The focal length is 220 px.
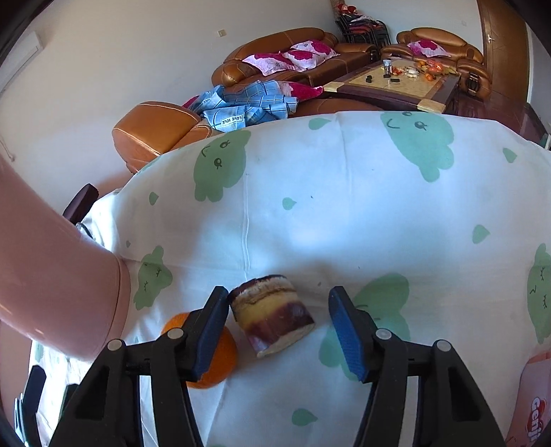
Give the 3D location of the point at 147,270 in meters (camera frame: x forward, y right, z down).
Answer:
(0.169, -0.116, 0.041)

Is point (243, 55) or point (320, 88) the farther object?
point (243, 55)

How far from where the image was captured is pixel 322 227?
12.0cm

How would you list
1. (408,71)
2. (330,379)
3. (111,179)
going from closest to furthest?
1. (330,379)
2. (408,71)
3. (111,179)

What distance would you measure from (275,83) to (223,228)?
1270mm

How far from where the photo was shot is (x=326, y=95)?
1.157m

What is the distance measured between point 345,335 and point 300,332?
0.028m

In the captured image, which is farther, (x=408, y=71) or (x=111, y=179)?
(x=111, y=179)

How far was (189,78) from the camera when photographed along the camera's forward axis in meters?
1.779

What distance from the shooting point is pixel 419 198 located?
9.8 cm

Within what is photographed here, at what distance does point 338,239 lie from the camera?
0.117 metres

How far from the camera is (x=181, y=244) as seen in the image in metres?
0.154

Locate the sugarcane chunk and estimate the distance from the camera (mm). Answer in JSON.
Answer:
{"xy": [271, 315], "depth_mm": 93}

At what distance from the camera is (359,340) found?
0.214 feet

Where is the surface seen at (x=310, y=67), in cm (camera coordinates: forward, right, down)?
(175.8, 34.1, -157.6)

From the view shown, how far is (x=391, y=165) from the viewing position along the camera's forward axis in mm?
102

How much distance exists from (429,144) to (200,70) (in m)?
2.511

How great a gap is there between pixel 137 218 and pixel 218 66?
2.512 meters

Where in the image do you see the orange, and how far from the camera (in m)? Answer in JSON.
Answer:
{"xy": [223, 358], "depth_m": 0.097}
